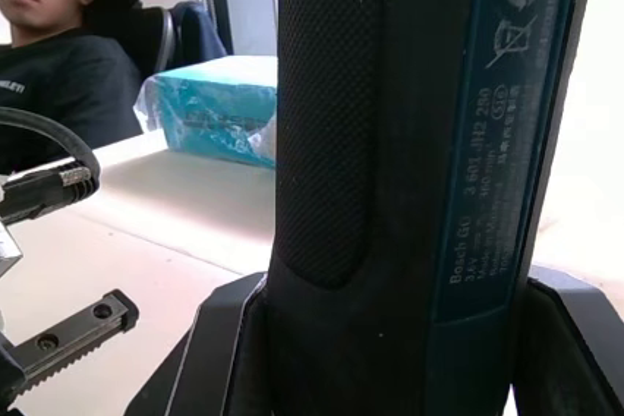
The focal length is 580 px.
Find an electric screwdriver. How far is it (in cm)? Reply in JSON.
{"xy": [426, 28], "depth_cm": 5.7}
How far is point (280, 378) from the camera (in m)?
0.082
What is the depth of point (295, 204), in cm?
7.1
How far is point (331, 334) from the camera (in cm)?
7.3
